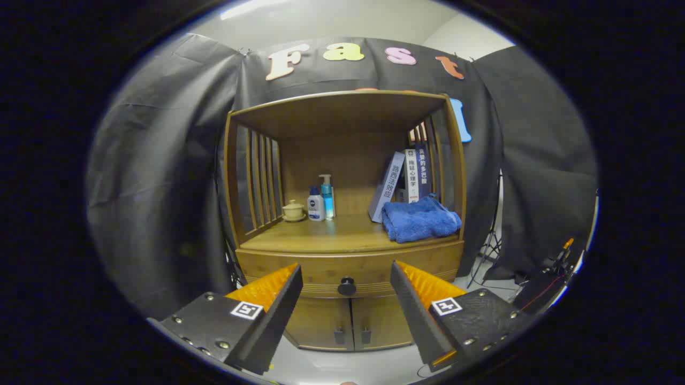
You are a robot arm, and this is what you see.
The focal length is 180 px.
Q: Which one's further back, point x=270, y=114 or point x=444, y=91?
A: point x=444, y=91
Q: Which one's further back, point x=288, y=187 or point x=423, y=220?
A: point x=288, y=187
Q: Which one's further back, point x=451, y=247 or point x=271, y=172?
A: point x=271, y=172
Q: Does the gap between the lens and point x=274, y=141 exceed 40cm?
A: yes
Q: Point x=423, y=220 to point x=444, y=91, how far?
A: 88.9cm
Q: Distance of point x=288, y=187 relative to point x=271, y=172?
A: 12.4cm
